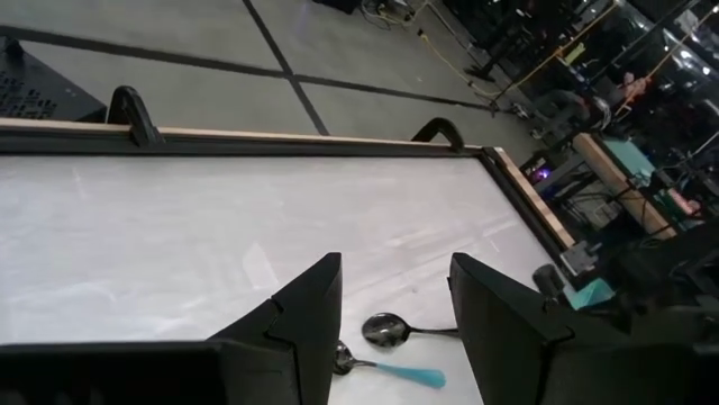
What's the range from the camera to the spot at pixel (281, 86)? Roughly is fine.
2.1 meters

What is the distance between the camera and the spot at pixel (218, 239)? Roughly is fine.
0.4 meters

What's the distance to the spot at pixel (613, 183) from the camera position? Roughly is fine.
1.8 meters

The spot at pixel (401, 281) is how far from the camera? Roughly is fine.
0.5 meters

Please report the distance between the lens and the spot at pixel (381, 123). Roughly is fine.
2.5 meters

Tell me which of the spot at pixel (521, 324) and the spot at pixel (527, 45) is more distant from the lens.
The spot at pixel (527, 45)

